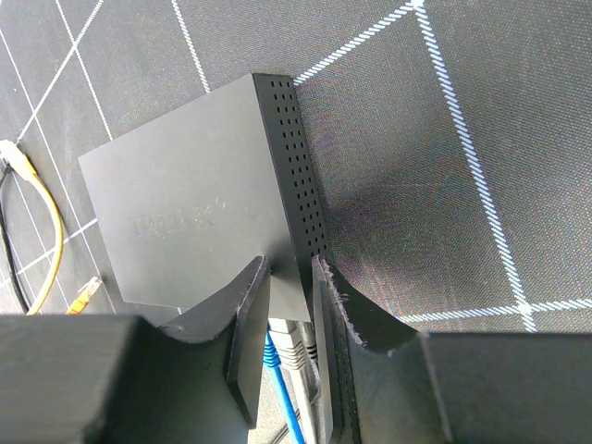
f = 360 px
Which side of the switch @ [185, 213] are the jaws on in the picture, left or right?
Right.
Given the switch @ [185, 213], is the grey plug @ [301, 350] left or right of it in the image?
Right.
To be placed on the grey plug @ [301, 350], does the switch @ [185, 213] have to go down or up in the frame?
Down.
